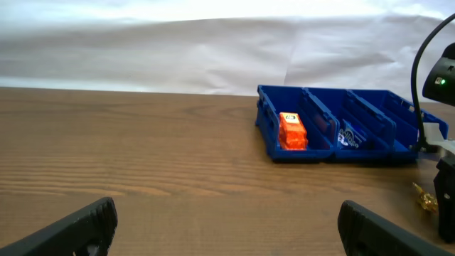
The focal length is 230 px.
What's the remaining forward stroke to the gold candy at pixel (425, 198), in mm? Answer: Around 196 mm.
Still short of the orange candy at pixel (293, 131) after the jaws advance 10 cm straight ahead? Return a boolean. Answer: True
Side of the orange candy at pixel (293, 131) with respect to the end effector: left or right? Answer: Right.
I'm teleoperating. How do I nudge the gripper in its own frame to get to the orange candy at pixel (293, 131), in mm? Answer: Right by 105 mm, then down by 112 mm, then forward by 297 mm.
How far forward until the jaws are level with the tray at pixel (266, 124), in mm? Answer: Around 308 mm.
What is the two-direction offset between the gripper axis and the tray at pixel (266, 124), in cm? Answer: Right by 6.0 cm, then down by 10.5 cm.
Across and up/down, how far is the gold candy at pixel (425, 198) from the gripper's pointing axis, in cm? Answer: Right by 27.9 cm, then down by 16.1 cm.
